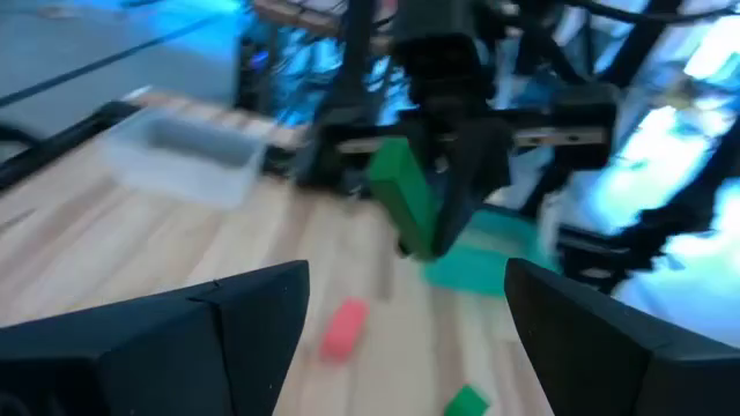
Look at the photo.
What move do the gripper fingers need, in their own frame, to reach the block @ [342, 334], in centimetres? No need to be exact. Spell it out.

left four centimetres / down twenty centimetres / forward twenty-three centimetres

